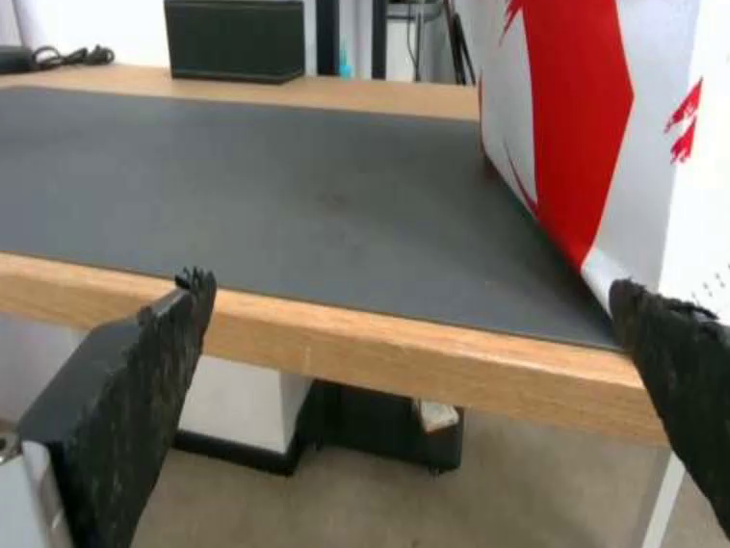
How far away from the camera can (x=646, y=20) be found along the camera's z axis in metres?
0.167

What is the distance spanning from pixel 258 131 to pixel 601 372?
0.404m

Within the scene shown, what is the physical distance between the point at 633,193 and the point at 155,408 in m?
0.182

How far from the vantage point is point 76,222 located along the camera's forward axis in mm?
308

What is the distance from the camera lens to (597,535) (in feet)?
3.794

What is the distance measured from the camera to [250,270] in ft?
0.847

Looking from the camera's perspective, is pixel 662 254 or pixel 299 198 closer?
pixel 662 254

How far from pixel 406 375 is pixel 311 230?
0.393ft

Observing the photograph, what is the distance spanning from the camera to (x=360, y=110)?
2.053 feet

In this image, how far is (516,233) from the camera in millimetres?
297

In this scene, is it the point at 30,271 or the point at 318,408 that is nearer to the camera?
the point at 30,271

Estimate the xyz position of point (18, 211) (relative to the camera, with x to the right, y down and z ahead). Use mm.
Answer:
(-238, -32, 325)

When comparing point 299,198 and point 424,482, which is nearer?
point 299,198

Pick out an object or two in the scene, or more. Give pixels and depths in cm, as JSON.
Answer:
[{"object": "black box", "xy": [236, 38], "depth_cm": 75.9}]

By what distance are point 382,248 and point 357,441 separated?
108.2cm

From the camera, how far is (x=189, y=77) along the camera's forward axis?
804mm

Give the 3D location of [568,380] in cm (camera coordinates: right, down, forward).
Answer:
(8.3, 3.3, 18.8)

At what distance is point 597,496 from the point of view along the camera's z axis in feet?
4.104
